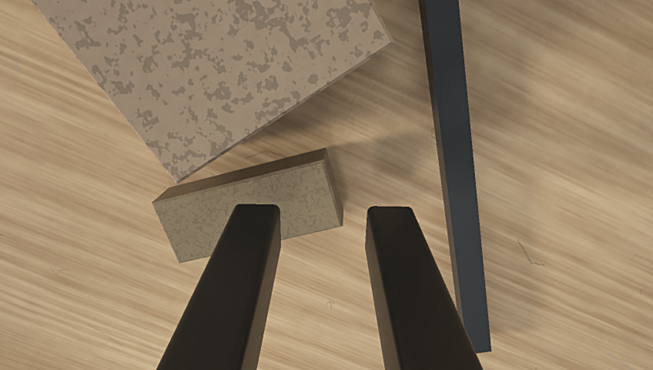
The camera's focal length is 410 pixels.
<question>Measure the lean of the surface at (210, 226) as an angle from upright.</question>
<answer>90 degrees</answer>
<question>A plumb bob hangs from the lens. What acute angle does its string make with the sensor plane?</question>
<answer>69 degrees</answer>
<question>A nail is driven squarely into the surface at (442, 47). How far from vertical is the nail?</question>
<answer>0 degrees</answer>
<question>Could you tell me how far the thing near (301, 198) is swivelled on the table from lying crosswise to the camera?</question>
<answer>15 degrees</answer>
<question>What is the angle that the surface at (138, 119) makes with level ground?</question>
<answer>0 degrees</answer>
